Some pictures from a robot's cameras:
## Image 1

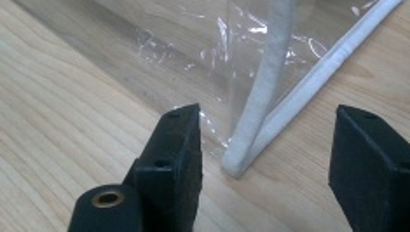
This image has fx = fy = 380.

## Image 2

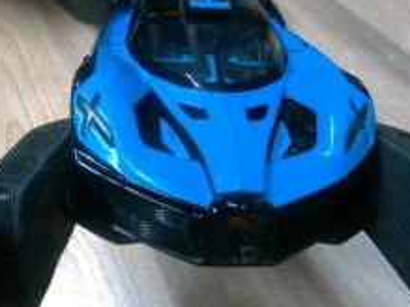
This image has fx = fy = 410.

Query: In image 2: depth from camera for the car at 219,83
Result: About 3.4 inches
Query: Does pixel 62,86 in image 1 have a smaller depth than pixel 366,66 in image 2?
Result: No
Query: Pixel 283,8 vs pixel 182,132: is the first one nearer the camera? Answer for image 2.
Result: No
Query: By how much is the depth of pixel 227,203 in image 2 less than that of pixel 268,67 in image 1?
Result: 2.9 inches
